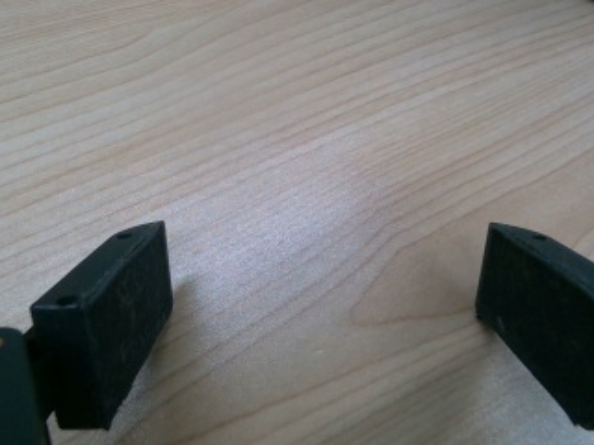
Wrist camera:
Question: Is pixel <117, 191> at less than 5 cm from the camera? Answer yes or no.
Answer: No.

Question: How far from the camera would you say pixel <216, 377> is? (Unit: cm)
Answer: 9 cm.

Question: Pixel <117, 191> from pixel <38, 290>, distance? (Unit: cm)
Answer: 3 cm.

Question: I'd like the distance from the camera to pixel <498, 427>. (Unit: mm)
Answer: 89 mm.

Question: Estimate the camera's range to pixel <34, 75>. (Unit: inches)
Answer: 5 in.

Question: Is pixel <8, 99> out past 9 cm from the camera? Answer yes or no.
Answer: Yes.

